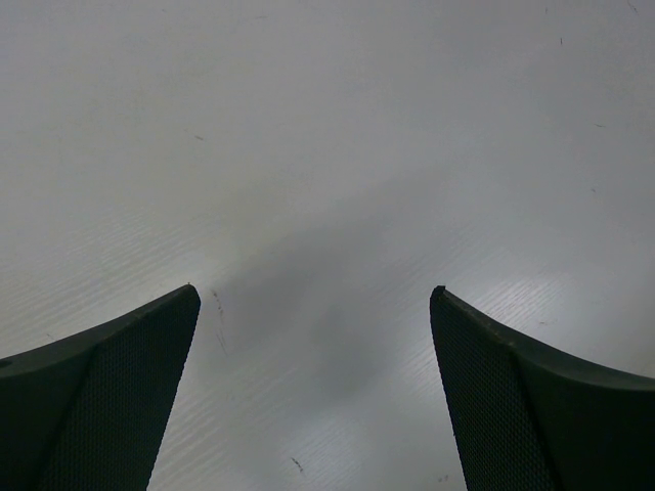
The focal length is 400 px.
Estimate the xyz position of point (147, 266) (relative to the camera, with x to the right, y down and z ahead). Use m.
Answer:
(-0.126, 0.012, 0.282)

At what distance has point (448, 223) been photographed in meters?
0.346

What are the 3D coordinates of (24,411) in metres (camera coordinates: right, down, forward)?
(-0.051, 0.027, 0.067)

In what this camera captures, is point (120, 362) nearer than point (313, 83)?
Yes

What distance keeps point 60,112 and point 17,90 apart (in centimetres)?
3.1

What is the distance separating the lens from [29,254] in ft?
0.867

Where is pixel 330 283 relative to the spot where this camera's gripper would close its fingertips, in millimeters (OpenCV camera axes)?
(8, 10, 163)

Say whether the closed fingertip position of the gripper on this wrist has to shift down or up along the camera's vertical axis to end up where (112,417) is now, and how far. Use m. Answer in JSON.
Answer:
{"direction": "down", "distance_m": 0.023}

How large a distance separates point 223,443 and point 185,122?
235mm

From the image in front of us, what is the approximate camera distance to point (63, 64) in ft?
0.945

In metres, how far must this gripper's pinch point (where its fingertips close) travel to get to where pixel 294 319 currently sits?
0.158

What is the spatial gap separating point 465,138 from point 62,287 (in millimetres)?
341

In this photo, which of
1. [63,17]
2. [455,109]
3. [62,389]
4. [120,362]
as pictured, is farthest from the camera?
[455,109]

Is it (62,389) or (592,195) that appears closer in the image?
(62,389)

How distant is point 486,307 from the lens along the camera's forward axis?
0.345 m

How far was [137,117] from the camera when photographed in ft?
0.967

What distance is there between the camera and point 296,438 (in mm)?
291

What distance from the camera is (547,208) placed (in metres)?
0.376

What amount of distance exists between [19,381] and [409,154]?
0.323 meters

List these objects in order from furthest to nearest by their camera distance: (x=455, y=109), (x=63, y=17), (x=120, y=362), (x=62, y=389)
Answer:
(x=455, y=109) → (x=63, y=17) → (x=120, y=362) → (x=62, y=389)

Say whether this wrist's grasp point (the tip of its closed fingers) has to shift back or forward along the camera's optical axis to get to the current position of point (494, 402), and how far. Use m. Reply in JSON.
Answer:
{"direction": "back", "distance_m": 0.056}

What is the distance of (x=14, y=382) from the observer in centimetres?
6.5

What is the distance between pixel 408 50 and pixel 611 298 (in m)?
0.302

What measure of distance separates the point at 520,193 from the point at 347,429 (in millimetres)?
258

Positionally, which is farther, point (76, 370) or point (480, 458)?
point (480, 458)

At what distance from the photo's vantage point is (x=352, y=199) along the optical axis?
12.88 inches

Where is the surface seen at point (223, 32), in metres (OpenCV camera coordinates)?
(-0.084, -0.176, 0.322)
